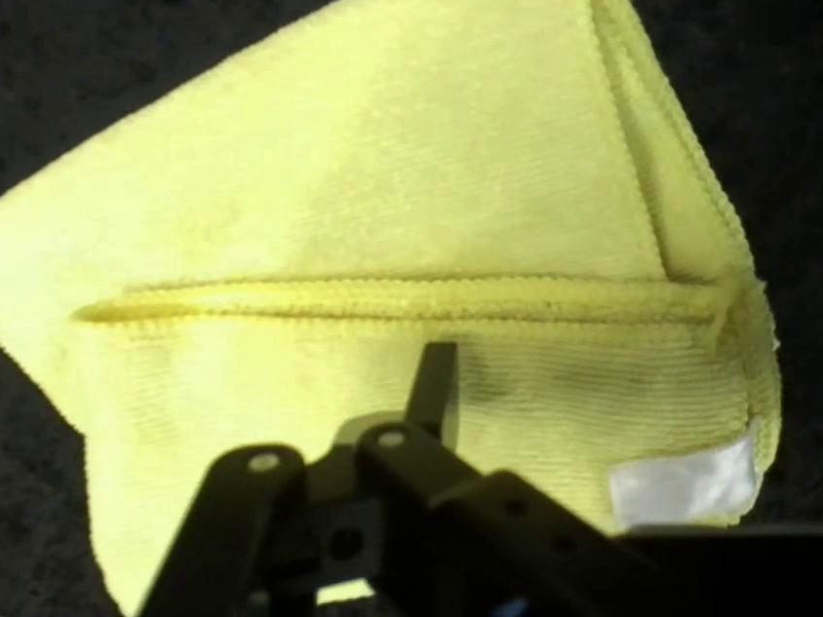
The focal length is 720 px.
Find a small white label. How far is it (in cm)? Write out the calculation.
Location: (681, 488)
Opposite edges: (613, 507), (754, 467)
Size in the image = √((754 − 613)² + (507 − 467)²) = 147 px
Actual size ≈ 3.5 cm
Depth = focal length × actual size / size in the image = 720 × 3.5 / 147 = 17.1 cm
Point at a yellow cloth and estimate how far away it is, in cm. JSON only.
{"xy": [424, 176], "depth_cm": 15.9}
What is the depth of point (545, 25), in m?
0.15
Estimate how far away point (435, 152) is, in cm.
15.7
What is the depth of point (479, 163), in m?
0.16
